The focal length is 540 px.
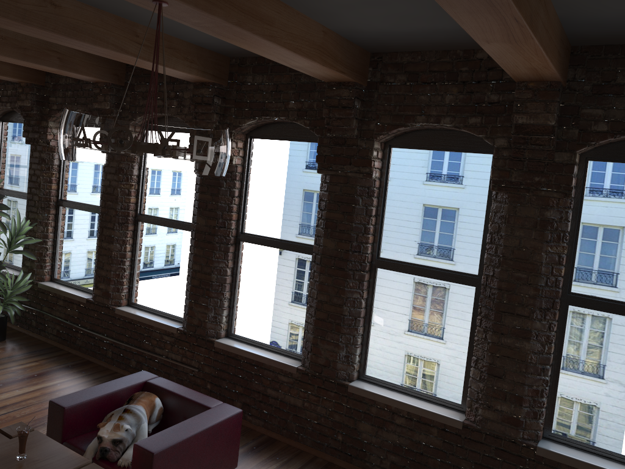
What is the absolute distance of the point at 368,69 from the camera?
434 centimetres

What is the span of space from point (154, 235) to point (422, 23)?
12.4ft

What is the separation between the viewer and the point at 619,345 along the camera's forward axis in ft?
11.8

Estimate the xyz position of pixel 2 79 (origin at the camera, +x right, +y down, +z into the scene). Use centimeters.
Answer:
(-371, -155, 647)

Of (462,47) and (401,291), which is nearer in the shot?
(462,47)

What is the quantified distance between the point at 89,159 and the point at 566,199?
300 centimetres

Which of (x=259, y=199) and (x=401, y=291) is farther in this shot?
(x=259, y=199)

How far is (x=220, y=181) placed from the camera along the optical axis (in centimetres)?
521

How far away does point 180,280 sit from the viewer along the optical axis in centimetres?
571

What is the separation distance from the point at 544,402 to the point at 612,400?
43 centimetres

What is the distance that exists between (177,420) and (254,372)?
1.04m

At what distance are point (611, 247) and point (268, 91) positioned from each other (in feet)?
9.86

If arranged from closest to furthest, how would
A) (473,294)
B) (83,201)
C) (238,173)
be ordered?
(473,294), (238,173), (83,201)

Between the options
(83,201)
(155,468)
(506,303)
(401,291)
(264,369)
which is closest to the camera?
(155,468)

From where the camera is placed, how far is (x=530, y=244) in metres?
3.73

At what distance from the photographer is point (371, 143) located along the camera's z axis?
432 cm

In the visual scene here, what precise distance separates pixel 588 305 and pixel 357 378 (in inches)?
75.3

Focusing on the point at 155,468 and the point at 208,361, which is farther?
the point at 208,361

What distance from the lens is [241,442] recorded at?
4.70 m

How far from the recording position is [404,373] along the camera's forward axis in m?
4.39

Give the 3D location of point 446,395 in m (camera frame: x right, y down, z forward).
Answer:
(1.04, 1.45, 4.21)

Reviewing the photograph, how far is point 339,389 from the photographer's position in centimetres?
451

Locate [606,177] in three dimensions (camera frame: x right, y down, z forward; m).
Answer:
(1.99, -0.22, 3.66)
